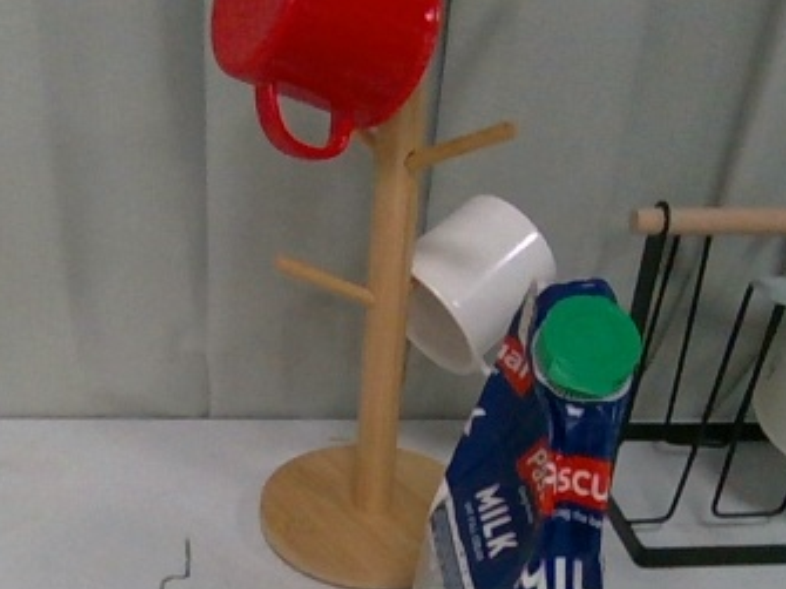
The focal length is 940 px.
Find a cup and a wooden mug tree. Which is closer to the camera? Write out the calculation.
Cup: at (327, 12), depth ~ 34.5 cm
Wooden mug tree: at (346, 505), depth ~ 52.8 cm
Compare the depths: 34.5 < 52.8
Answer: cup
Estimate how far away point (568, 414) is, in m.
0.281
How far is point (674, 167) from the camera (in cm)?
52.8
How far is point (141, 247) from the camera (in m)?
0.540
